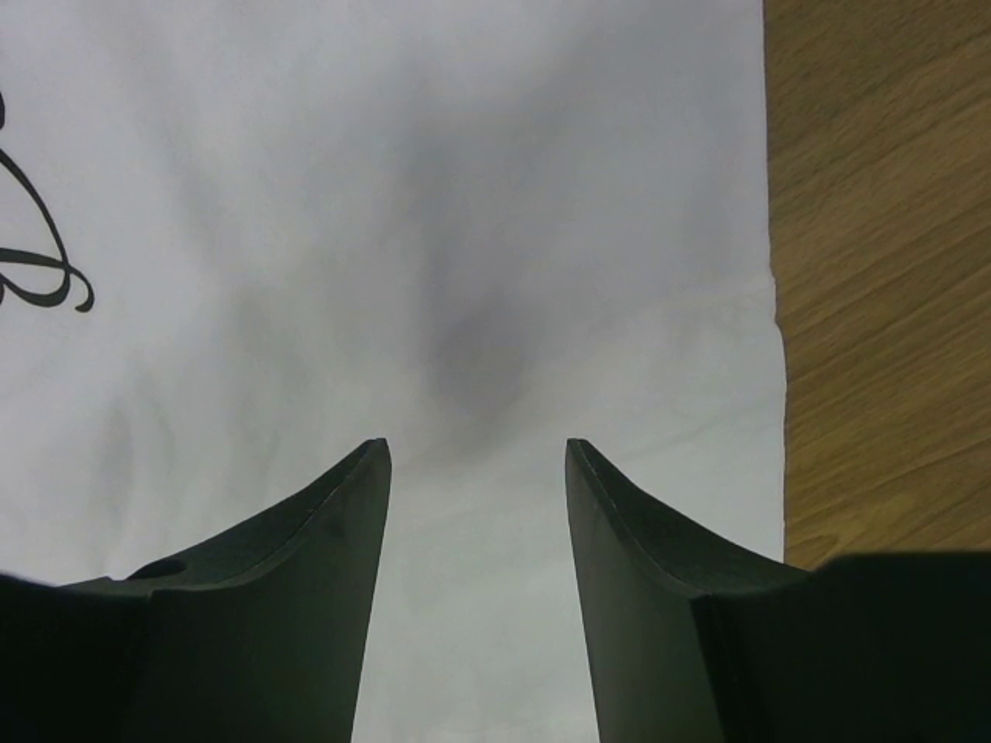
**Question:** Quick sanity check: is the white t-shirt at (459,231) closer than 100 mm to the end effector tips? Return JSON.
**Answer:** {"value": true}

